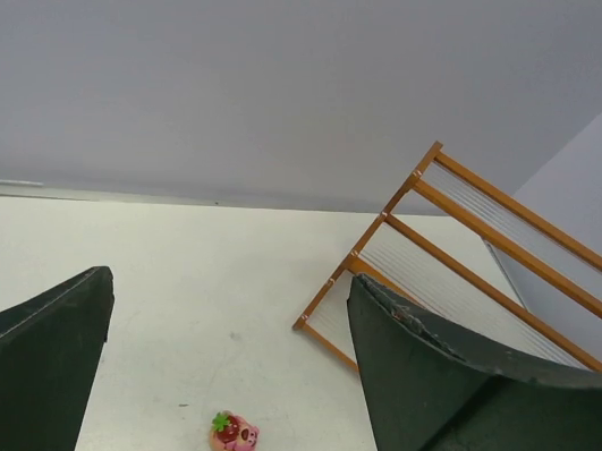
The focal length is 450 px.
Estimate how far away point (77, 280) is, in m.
0.129
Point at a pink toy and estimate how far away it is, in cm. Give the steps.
Position in the image: (231, 436)
Edge pixels: (209, 431), (256, 443)
Size in the image = √((256 - 209)² + (443 - 431)²) = 49 px
Physical size ≈ 6.0 cm
Depth = focal length · physical size / size in the image = 450 · 6.0 / 49 = 55.1 cm
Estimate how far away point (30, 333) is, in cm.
9.2
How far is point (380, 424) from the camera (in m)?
0.115
